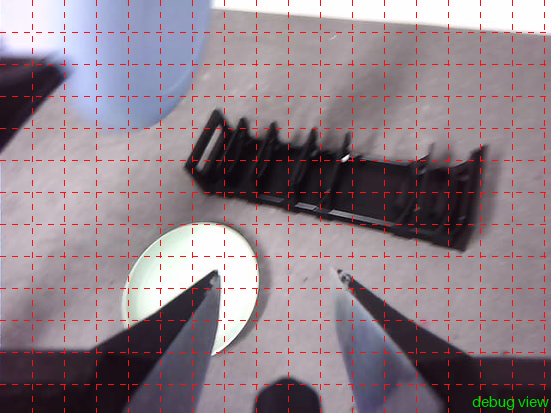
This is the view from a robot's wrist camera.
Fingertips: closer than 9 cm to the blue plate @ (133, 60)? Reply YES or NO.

NO

